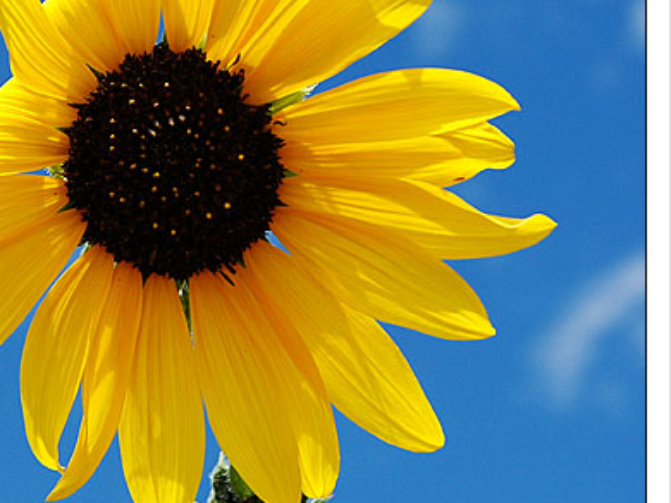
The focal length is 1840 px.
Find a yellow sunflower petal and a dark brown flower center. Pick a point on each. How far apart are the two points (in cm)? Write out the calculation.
Yellow sunflower petal: at (417, 214), depth: about 26.6 cm
Dark brown flower center: at (172, 164), depth: about 25.9 cm
Offset in the image plane: about 3.7 cm
Depth offset = 26.6 - 25.9 = 0.7 cm
Total distance = sqrt(offset in the image plane^2 + depth offset^2) = sqrt(3.7^2 + 0.7^2) = 3.8 cm
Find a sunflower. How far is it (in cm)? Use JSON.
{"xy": [215, 192], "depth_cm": 26.2}
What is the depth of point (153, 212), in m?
0.262
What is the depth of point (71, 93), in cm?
26.6
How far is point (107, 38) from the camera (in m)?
0.263
